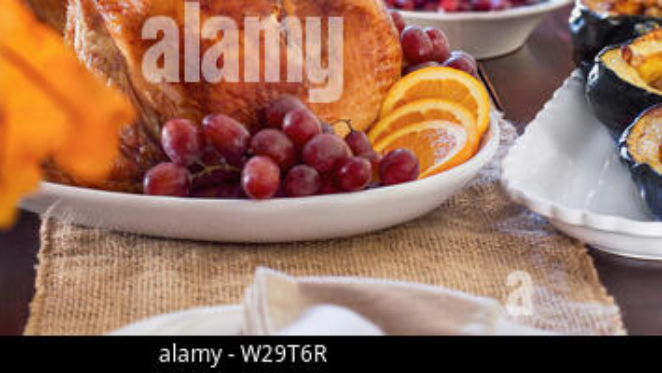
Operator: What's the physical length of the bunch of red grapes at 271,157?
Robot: 0.161 m.
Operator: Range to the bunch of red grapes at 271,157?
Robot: 0.972 m.
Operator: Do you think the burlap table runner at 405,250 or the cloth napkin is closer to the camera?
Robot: The cloth napkin.
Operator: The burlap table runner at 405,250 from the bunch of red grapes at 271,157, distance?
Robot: 0.111 m.
